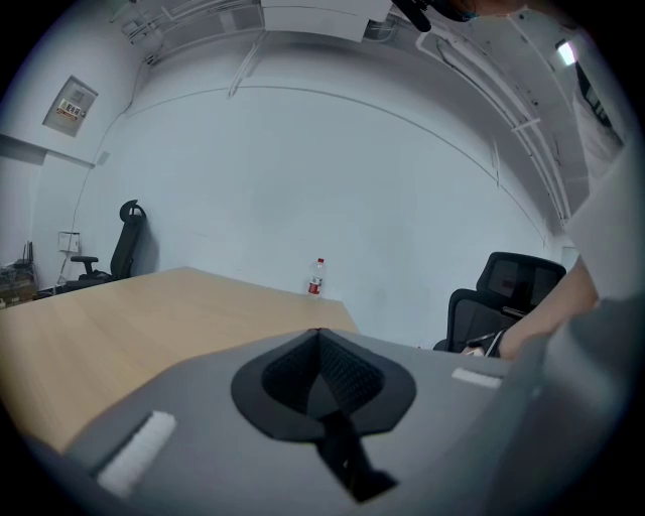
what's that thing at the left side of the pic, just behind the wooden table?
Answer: It's a black office chair with a headrest.
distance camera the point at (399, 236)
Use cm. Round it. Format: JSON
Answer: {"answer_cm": 89}
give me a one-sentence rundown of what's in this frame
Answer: A fisheye view of a white-walled room with a light wood table, a grey surface in front, office chairs, a bottle and a person's arm on the right.
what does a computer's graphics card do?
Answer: It renders images and video and sends them to the display.
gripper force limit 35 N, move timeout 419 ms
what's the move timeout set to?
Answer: The move timeout is 419 ms.
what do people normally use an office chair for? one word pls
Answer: Sitting
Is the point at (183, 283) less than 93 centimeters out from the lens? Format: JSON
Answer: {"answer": true}
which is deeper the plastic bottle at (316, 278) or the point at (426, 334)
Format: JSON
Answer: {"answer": "point at (426, 334)"}
